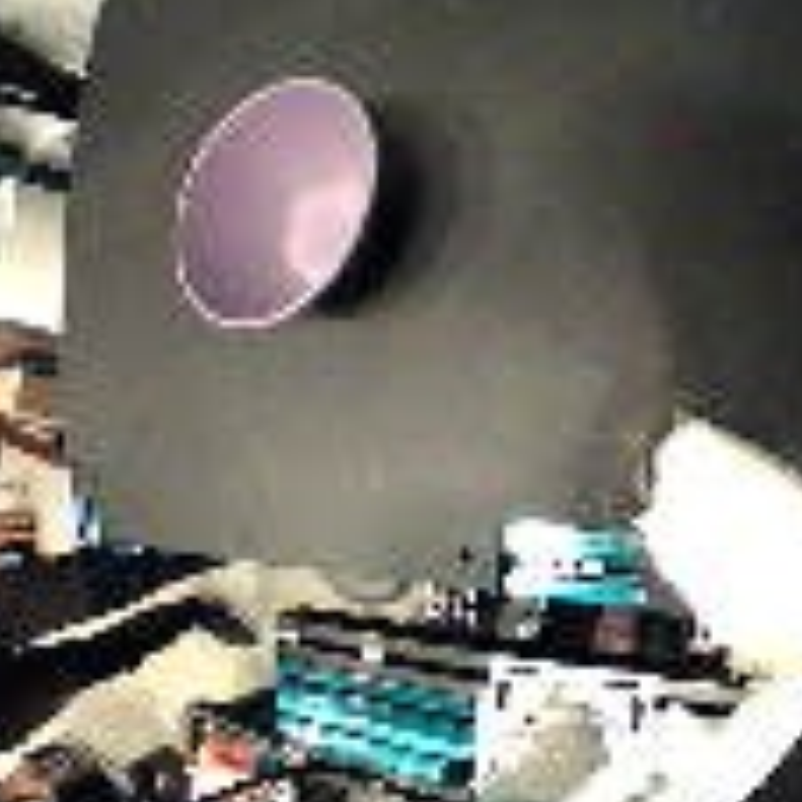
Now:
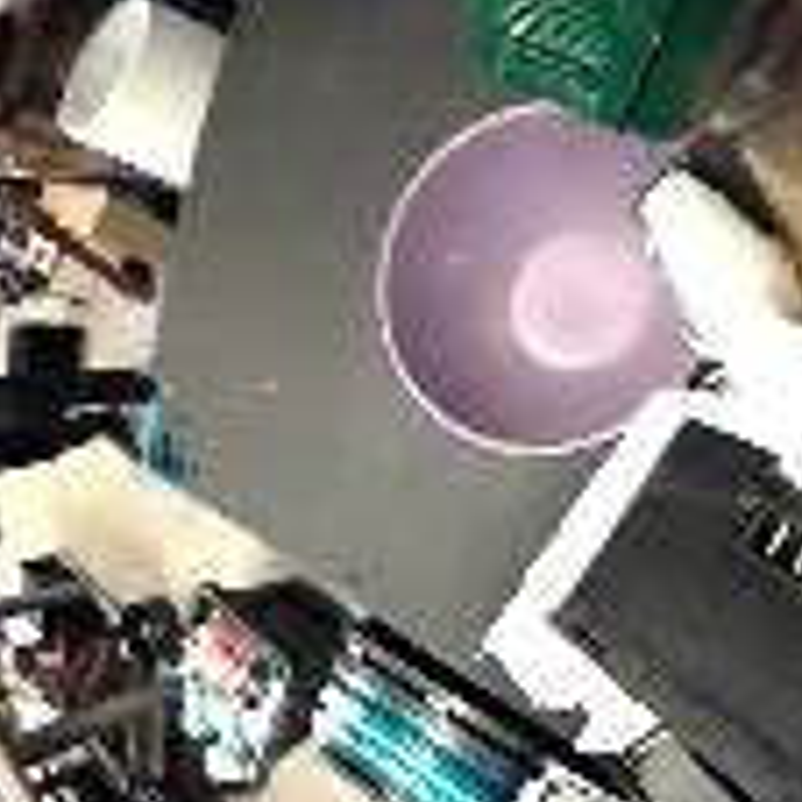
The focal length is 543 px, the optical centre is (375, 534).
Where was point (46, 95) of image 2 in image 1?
out of view
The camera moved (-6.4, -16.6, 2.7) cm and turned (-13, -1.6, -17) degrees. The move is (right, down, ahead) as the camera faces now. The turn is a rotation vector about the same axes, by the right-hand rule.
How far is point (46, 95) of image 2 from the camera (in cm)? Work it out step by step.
In image 1: out of view, so can't triangulate
Depth by eye ≈ 75.8 cm
